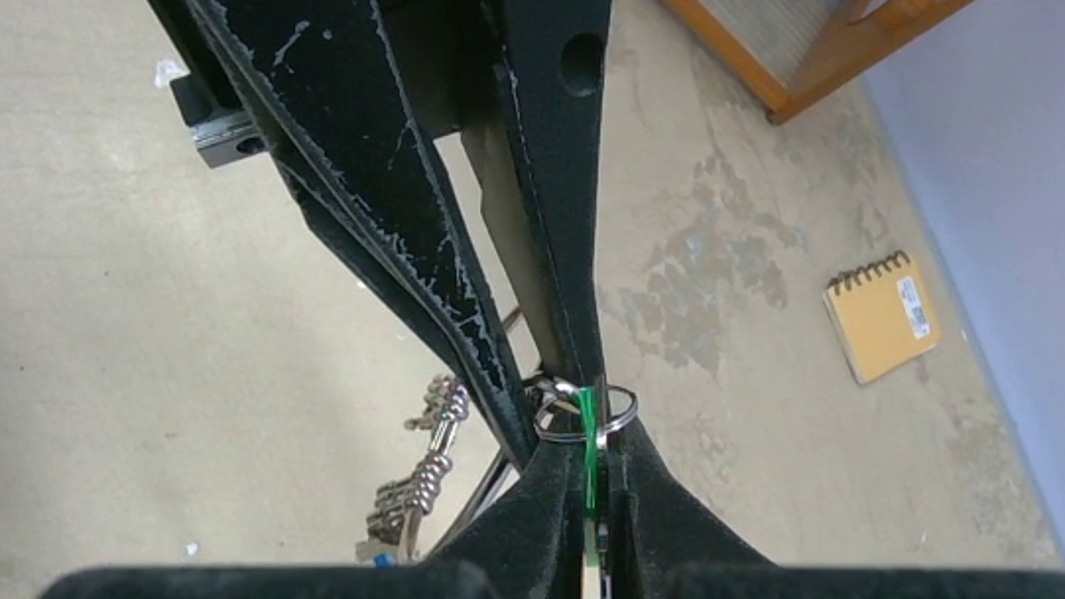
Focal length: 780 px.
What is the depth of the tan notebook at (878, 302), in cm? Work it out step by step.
Actual size ≈ 8.4 cm
Edges: (864, 266), (902, 364)
Apparent size = √((902 - 864)² + (364 - 266)²) = 105 px
Distance = focal length × actual size / apparent size = 780 × 8.4 / 105 = 62.4 cm
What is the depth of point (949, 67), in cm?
64.6
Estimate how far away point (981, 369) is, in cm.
68.4
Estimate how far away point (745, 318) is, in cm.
57.0
